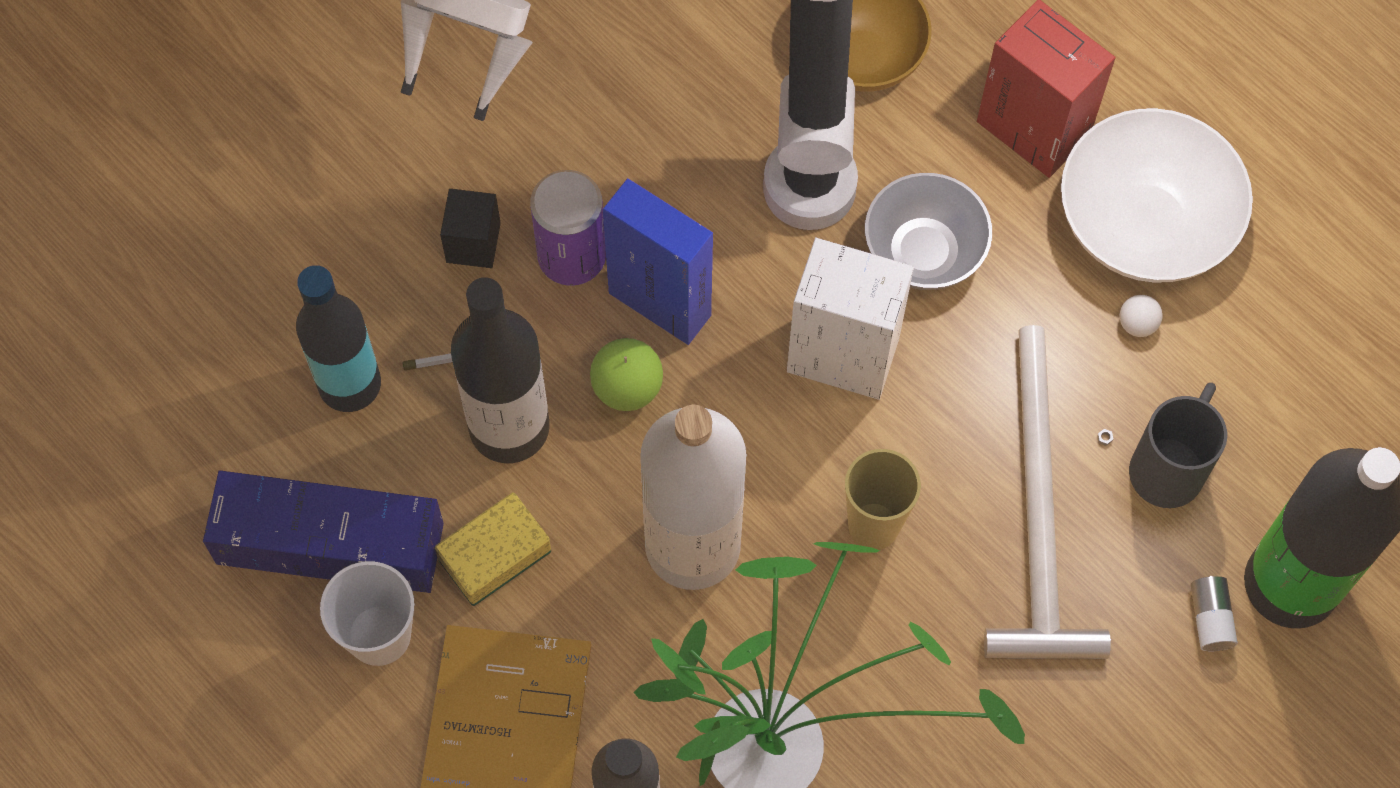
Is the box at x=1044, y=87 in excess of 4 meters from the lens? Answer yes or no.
No

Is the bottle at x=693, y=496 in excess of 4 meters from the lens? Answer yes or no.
No

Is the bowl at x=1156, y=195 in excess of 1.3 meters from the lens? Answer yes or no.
Yes

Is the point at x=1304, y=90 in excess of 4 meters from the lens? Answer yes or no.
No

